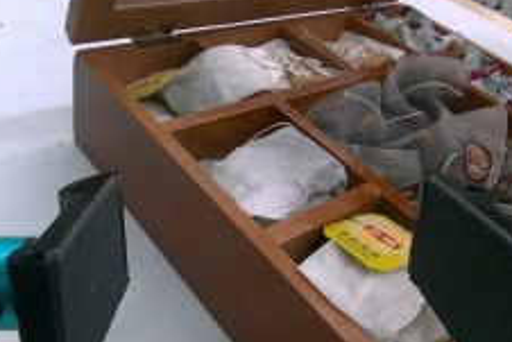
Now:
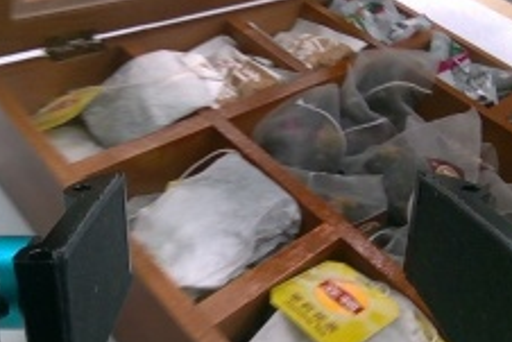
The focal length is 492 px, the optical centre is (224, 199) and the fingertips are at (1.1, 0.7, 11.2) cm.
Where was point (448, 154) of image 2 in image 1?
[477, 140]
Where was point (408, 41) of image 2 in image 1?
[443, 52]
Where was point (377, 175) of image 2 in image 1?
[415, 151]
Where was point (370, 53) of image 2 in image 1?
[409, 57]
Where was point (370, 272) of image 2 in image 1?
[406, 224]
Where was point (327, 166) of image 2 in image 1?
[370, 143]
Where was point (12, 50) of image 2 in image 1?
[108, 36]
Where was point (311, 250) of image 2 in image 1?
[358, 201]
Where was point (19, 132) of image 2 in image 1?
[114, 98]
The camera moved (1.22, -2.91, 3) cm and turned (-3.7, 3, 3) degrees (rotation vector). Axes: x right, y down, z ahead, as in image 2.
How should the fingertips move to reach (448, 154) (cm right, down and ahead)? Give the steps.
Same point in image 1: (477, 140)
Lens distortion: small
With the camera's turn undone = (477, 140) rotated by (3.7, -3, -3) degrees = (444, 97)
Parallax in y = 97 - 154 = -57 px
Pixels from centre = 97 - 199 = -102 px
Depth = (focal length * move down - pixels from centre * move ahead) / parallax = (492 * (-2.91) - (-102) * 3) / (-57) = (-1431.72 - (-306)) / (-57) = -1125.72 / (-57) = 19.7 cm
Right of the camera = (x - centre x) * depth / focal length = (448 - 224) * 19.7 / 492 = 9.0 cm
Down from the camera = (y - centre y) * depth / focal length = (154 - 199) * 19.7 / 492 = -1.8 cm
Offset = (right, down, depth) - fingertips = (9.0, -1.8, 19.7) - (1.1, 0.7, 11.2) = (7.9, -2.5, 8.5) cm
Between the fingers? no
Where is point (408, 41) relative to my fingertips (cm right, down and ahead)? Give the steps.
Same point in image 1: (443, 52)
Lens distortion: small
With the camera's turn undone = (443, 52) rotated by (3.7, -3, -3) degrees = (409, 10)
Parallax in y = 10 - 41 = -31 px
Pixels from centre = 10 - 199 = -189 px
Depth = (focal length * move down - pixels from centre * move ahead) / parallax = (492 * (-2.91) - (-189) * 3) / (-31) = (-1431.72 - (-567)) / (-31) = -864.72 / (-31) = 27.9 cm
Right of the camera = (x - centre x) * depth / focal length = (408 - 224) * 27.9 / 492 = 10.4 cm
Down from the camera = (y - centre y) * depth / focal length = (41 - 199) * 27.9 / 492 = -9.0 cm
Offset = (right, down, depth) - fingertips = (10.4, -9.0, 27.9) - (1.1, 0.7, 11.2) = (9.3, -9.7, 16.7) cm
Between the fingers? no
